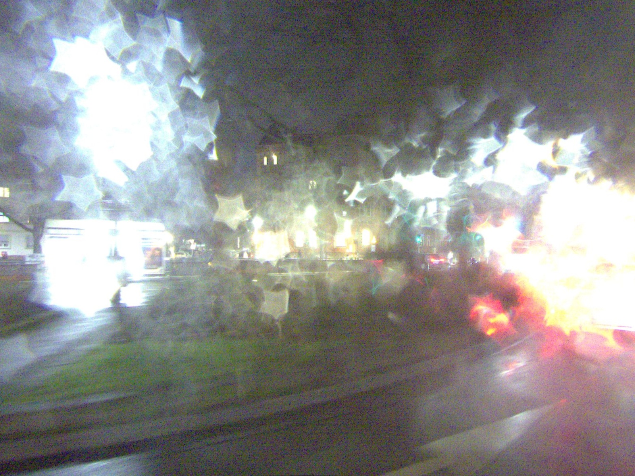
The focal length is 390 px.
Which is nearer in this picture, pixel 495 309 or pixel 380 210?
pixel 495 309

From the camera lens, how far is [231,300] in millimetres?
7515

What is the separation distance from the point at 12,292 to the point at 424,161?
1551 cm

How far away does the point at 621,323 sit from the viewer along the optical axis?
5978mm

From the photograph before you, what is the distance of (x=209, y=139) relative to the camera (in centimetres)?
660

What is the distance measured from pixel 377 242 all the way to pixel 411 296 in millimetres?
47372

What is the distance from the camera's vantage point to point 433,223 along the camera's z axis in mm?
59634

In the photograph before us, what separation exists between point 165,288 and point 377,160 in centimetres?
601

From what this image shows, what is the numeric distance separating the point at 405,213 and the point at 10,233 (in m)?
55.6

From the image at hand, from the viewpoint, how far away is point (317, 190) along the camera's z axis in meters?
52.0

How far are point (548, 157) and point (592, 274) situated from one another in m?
10.2

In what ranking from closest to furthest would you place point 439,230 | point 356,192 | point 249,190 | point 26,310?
point 26,310 < point 249,190 < point 356,192 < point 439,230

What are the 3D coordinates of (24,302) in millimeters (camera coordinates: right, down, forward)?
(-5658, 1186, 7327)

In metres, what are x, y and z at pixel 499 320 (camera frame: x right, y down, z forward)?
(3.52, 1.54, 7.70)

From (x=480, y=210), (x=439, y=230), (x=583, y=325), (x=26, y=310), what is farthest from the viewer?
(x=439, y=230)

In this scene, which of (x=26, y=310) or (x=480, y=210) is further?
(x=480, y=210)

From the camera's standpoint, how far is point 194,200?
146ft

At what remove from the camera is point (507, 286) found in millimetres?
10195

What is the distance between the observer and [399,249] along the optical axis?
1075cm

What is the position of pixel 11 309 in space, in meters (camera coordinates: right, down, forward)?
(-5.69, 1.29, 7.06)

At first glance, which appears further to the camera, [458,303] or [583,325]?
[458,303]

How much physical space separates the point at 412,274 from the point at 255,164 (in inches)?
2005

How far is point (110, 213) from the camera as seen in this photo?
449 inches
